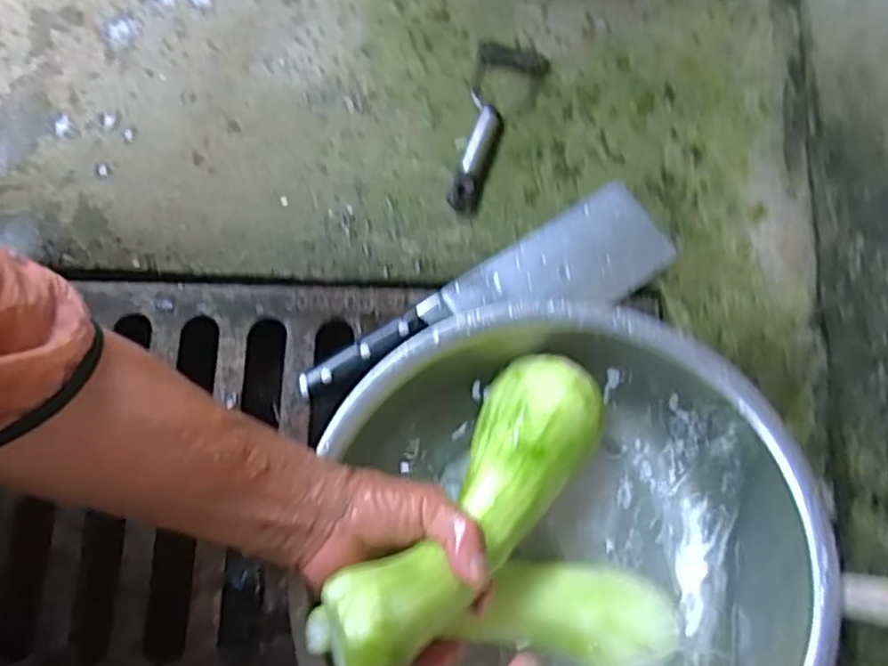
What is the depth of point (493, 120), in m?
0.564
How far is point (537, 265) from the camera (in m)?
0.520
